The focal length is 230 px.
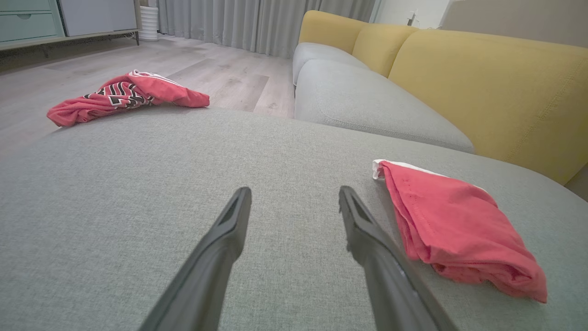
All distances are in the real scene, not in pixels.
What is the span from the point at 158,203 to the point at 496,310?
0.343 m

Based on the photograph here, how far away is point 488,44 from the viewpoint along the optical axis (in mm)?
809

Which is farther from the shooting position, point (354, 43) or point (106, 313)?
point (354, 43)

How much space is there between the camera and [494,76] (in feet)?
2.422

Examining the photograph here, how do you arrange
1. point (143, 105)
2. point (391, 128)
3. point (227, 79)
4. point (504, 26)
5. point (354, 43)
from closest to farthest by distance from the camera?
point (143, 105) < point (391, 128) < point (504, 26) < point (227, 79) < point (354, 43)

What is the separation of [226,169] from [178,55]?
2.594m

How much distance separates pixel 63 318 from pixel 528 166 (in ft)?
3.365

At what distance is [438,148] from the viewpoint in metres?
0.491

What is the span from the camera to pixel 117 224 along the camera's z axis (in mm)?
198

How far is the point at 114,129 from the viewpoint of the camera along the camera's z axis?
1.061ft

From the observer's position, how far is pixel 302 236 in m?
0.223

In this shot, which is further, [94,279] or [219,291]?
[94,279]

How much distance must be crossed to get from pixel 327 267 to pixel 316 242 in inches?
1.05

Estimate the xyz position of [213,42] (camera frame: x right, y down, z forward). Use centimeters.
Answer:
(-121.1, -199.0, 331.3)

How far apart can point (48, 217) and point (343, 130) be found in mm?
449

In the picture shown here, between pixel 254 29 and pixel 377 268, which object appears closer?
pixel 377 268

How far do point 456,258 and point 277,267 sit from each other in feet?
0.507

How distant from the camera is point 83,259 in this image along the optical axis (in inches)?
6.74

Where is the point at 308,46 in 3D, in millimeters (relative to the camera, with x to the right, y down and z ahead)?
(139, -1260, 2174)

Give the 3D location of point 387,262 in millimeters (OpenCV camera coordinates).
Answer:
(29, 27, 70)

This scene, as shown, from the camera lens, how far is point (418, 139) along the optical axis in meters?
0.677

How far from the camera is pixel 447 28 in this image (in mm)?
1491

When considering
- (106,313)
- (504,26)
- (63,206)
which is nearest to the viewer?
(106,313)
